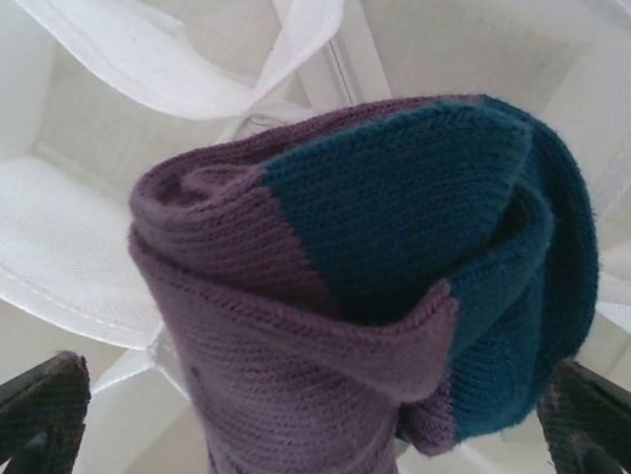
**Estimate how far point (623, 435) lies from point (350, 336) in the physical scene. Use inches.**
About 1.8 inches

**Looking at this photo, is point (623, 435) farther from the camera than point (589, 43)?**
No

**How far from the camera would you say point (293, 376) is? Use inches.**
About 2.9 inches

**Is point (429, 208) or is point (599, 68) the farther one from the camera?**
Point (599, 68)

**In this photo, does point (93, 101) lie less than 4 inches from the point the shot was taken from?**
No

**I'd like the distance from the camera to point (350, 336). Use inches.**
About 2.7 inches

**how far is point (589, 43) from point (429, 208) in real life
Use inches.**
About 5.1 inches

